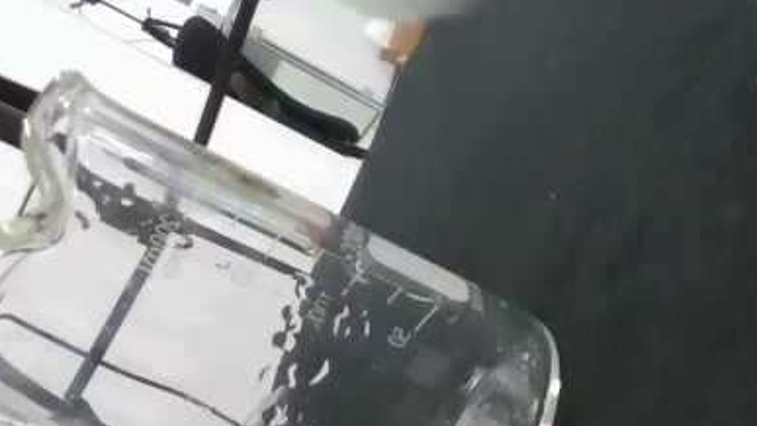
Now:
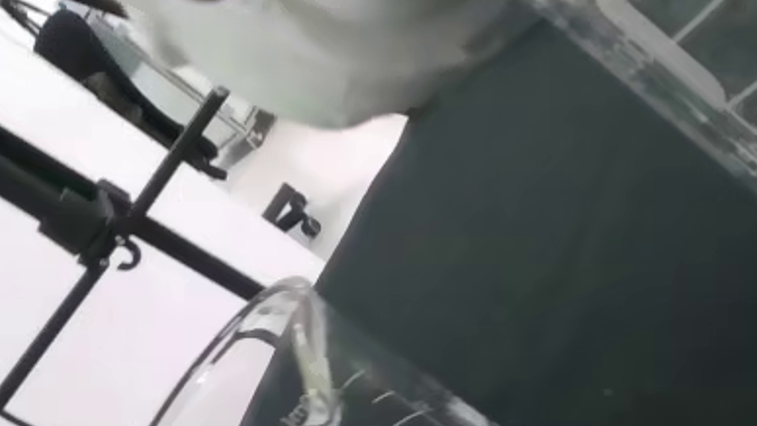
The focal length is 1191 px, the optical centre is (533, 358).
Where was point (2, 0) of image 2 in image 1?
[145, 24]
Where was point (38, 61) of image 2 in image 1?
[177, 74]
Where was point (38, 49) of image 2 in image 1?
[176, 61]
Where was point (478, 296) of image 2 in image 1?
[462, 154]
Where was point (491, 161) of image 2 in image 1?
[487, 18]
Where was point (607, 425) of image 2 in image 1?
[546, 239]
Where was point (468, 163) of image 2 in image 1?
[470, 30]
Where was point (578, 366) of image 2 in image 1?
[529, 189]
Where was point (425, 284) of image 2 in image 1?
[425, 161]
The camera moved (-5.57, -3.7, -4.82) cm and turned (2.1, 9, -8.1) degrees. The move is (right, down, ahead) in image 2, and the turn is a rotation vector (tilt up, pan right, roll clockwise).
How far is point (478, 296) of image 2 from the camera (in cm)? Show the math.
Same point in image 1: (462, 154)
Lens distortion: small
Corrected for the turn = (462, 154) rotated by (-2.1, -9, 8.1) degrees = (300, 174)
Parallax in x = 300 - 478 = -178 px
Pixels from centre = 300 - 533 = -233 px
Depth = (focal length × move right - pixels from centre × move ahead) / parallax = (1191 × (-5.57) - (-233) × (-4.82)) / (-178) = (-6633.87 - 1123.06) / (-178) = -7756.93 / (-178) = 43.6 cm
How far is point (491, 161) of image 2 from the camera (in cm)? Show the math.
Same point in image 1: (487, 18)
Lens distortion: small
Corrected for the turn = (487, 18) rotated by (-2.1, -9, 8.1) degrees = (345, 43)
Parallax in x = 345 - 491 = -146 px
Pixels from centre = 345 - 533 = -188 px
Depth = (focal length × move right - pixels from centre × move ahead) / parallax = (1191 × (-5.57) - (-188) × (-4.82)) / (-146) = (-6633.87 - 906.16) / (-146) = -7540.03 / (-146) = 51.6 cm
